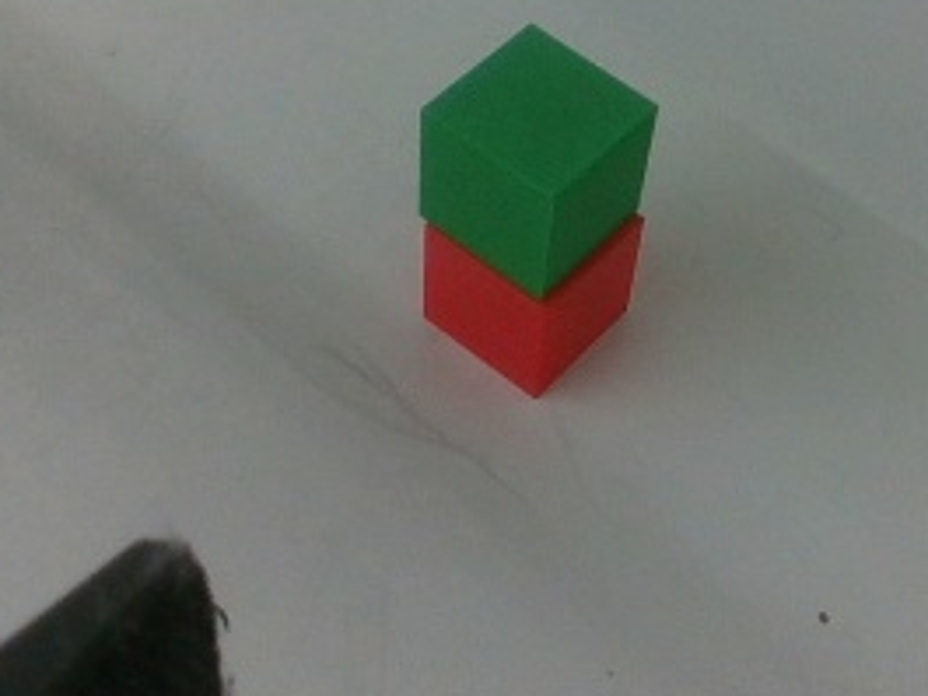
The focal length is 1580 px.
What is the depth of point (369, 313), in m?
0.547
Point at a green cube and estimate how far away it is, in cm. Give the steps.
Location: (537, 124)
Edges: (468, 246), (594, 69)
Size in pixels = sqrt((594 - 468)^2 + (246 - 69)^2) = 217 px
Physical size: about 6.6 cm
Distance = focal length * physical size / size in pixels = 1580 * 6.6 / 217 = 48.1 cm
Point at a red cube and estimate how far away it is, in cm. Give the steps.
Location: (530, 334)
Edges: (425, 314), (628, 304)
Size in pixels = sqrt((628 - 425)^2 + (314 - 304)^2) = 203 px
Physical size: about 6.9 cm
Distance = focal length * physical size / size in pixels = 1580 * 6.9 / 203 = 53.7 cm
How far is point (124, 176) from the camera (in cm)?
57.1
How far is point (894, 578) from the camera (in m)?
0.511
